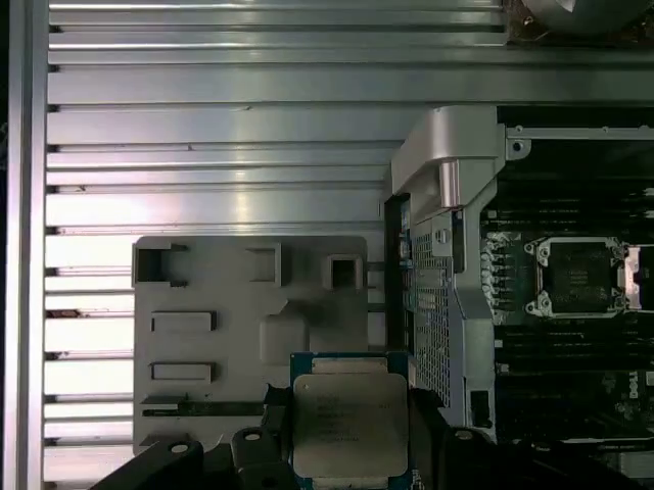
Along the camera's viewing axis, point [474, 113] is 22.5 cm out.
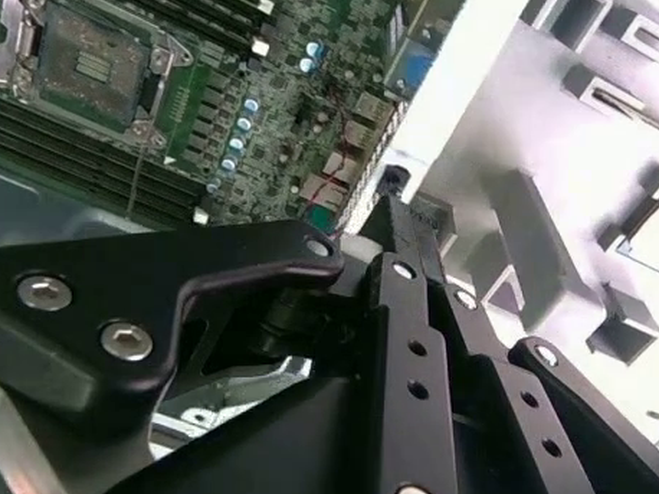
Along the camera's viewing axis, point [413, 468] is 6.8 cm out.
